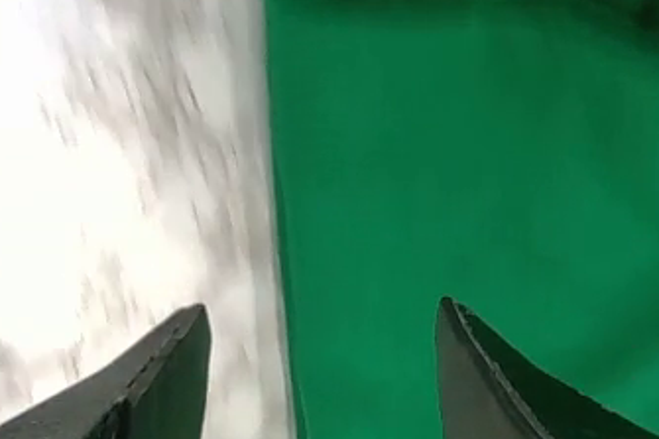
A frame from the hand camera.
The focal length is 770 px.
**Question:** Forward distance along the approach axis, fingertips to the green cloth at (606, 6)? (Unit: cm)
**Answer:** 9.5

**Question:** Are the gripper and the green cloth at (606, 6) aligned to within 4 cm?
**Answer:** no

